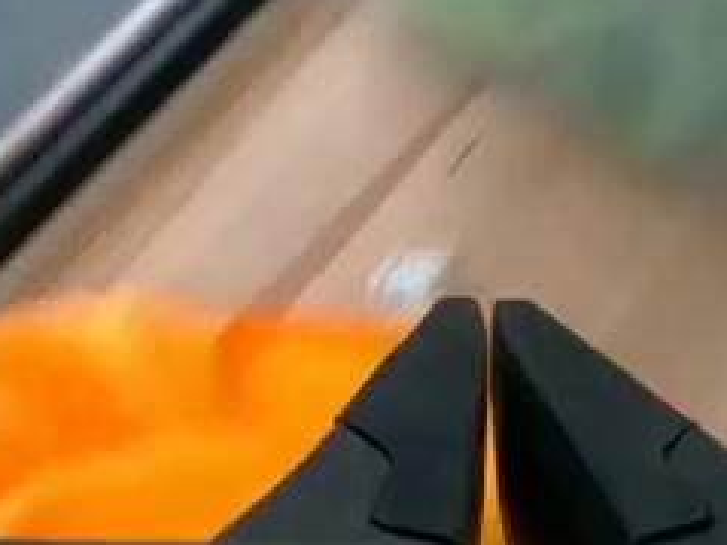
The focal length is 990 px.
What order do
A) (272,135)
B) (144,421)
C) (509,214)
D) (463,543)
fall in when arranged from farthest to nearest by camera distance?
(272,135), (509,214), (144,421), (463,543)

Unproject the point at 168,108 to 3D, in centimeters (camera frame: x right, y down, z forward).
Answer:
(-7.3, -6.3, 37.3)

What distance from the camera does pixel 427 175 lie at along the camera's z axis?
1.117 feet

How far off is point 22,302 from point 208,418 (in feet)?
0.300

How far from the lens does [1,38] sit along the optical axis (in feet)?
5.226

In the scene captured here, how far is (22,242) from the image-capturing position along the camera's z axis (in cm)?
36.0

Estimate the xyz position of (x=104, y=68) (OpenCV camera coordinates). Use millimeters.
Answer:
(-99, -78, 376)

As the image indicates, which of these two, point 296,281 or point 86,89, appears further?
point 86,89

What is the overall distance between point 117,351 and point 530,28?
0.163m

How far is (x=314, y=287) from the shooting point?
329 millimetres

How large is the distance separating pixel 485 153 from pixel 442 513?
285mm

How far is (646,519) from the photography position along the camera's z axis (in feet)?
0.204

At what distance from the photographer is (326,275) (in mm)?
331

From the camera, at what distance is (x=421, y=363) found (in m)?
0.087

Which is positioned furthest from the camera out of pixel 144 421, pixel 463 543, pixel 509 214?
pixel 509 214

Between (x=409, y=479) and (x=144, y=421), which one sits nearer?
(x=409, y=479)

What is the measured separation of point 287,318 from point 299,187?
0.050 metres

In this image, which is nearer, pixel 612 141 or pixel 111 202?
pixel 612 141

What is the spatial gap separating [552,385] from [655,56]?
0.207 m

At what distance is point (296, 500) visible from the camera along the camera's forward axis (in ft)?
0.213

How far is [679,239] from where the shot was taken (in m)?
0.314

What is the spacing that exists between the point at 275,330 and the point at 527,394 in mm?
243

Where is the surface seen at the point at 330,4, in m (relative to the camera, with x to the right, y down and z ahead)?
(-0.013, -0.105, 0.378)
